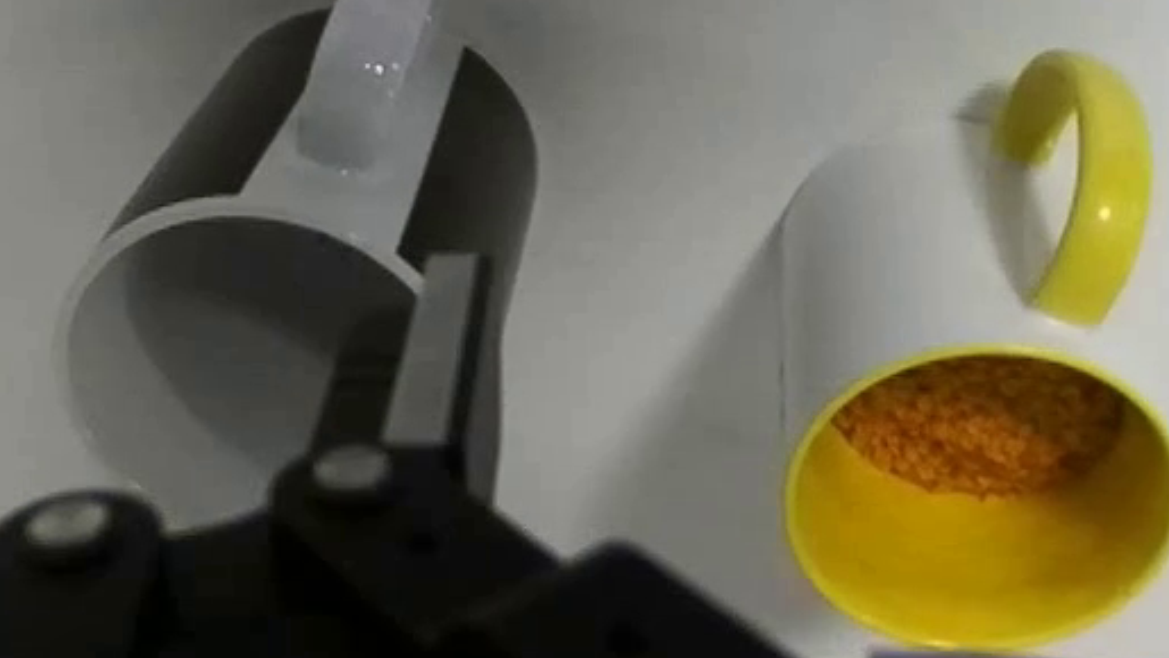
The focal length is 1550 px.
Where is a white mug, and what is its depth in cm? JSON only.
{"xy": [352, 162], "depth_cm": 30.7}
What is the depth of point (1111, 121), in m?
0.309
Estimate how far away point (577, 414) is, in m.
0.432
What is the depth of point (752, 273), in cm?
40.6
